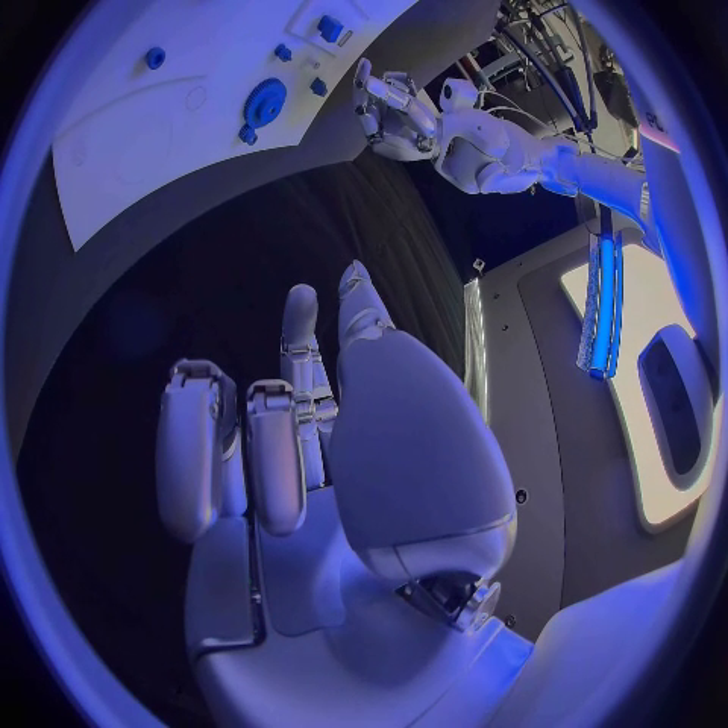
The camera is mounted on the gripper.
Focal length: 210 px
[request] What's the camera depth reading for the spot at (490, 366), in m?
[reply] 1.8 m
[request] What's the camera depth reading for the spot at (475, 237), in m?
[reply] 2.5 m
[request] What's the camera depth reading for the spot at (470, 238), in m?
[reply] 2.5 m
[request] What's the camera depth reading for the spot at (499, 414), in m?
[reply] 1.5 m
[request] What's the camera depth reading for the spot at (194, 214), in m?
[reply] 0.2 m
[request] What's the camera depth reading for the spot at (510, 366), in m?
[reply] 1.6 m
